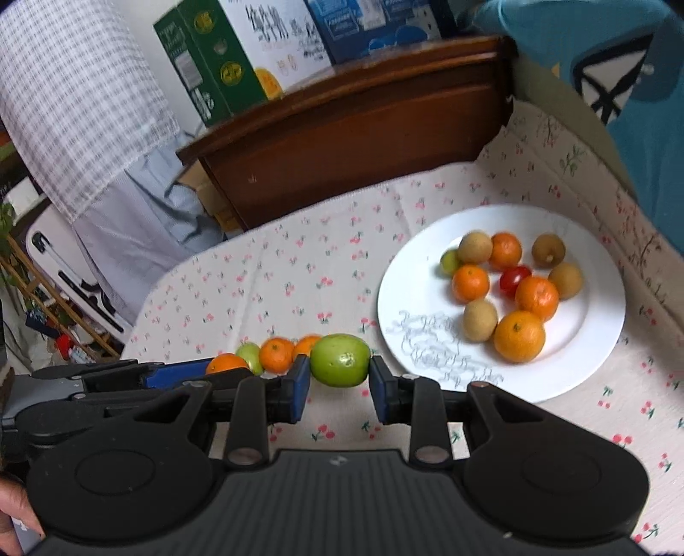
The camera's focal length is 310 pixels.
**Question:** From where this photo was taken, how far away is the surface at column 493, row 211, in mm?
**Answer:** Estimated at 280mm.

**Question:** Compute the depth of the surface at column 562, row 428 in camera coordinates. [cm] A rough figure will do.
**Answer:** Depth: 6cm.

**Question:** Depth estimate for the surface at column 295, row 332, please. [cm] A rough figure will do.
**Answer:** That's 29cm.

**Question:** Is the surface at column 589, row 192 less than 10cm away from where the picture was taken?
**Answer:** no

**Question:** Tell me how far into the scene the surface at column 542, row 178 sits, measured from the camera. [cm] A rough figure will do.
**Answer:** That's 26cm.

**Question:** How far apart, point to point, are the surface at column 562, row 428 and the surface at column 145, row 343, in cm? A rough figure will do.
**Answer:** About 45cm apart.

